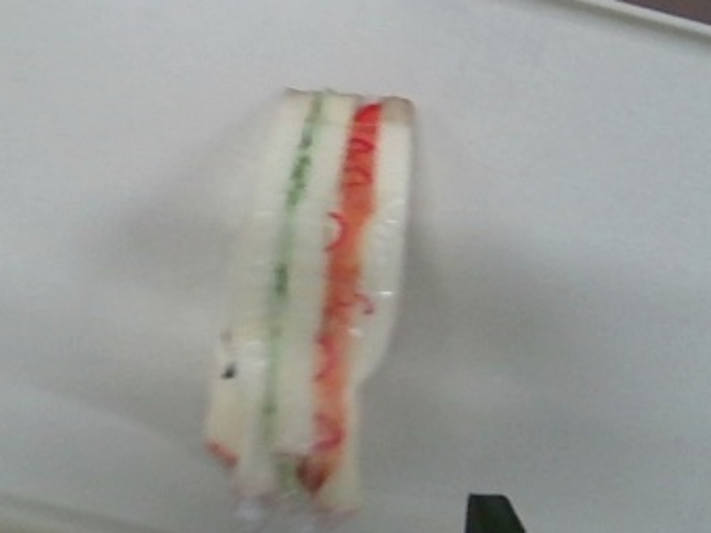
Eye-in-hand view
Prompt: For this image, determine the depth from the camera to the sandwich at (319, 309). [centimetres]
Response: Somewhere near 27.2 centimetres.

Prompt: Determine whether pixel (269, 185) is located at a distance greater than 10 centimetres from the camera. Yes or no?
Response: yes

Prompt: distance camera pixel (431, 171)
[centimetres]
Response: The depth is 30.3 centimetres.

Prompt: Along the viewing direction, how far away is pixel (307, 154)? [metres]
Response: Roughly 0.271 metres.

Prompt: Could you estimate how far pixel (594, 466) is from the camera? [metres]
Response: The camera is 0.334 metres from pixel (594, 466).

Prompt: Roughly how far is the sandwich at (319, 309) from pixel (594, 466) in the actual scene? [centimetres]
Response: It's about 14.0 centimetres.

